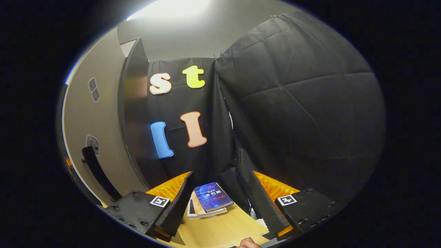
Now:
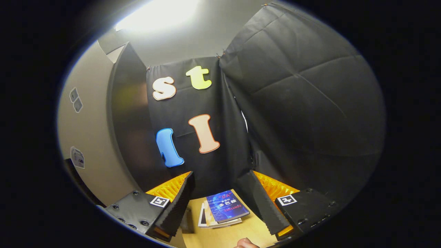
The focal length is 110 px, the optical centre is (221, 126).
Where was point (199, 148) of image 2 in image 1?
[188, 142]
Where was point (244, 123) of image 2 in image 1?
[230, 123]
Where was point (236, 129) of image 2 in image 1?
[222, 127]
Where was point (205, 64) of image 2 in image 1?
[201, 64]
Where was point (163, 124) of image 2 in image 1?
[157, 118]
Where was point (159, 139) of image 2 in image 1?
[153, 131]
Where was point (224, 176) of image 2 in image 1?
[209, 169]
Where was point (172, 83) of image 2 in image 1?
[168, 79]
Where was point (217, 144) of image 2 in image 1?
[205, 139]
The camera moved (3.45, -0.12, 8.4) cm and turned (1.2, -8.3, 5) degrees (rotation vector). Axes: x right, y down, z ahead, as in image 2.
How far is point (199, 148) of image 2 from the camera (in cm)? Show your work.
In image 1: (188, 142)
Lens distortion: small
Without the rotation = (188, 142) rotated by (-1.2, 8.3, -5) degrees = (206, 146)
Parallax in x = 206 - 199 = 7 px, too small to triangulate
Depth by eye ≈ 79.5 cm
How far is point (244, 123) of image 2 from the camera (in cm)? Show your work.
In image 1: (230, 123)
Lens distortion: small
Without the rotation = (230, 123) rotated by (-1.2, 8.3, -5) degrees = (246, 124)
Parallax in x = 246 - 244 = 2 px, too small to triangulate
Depth by eye ≈ 82.4 cm
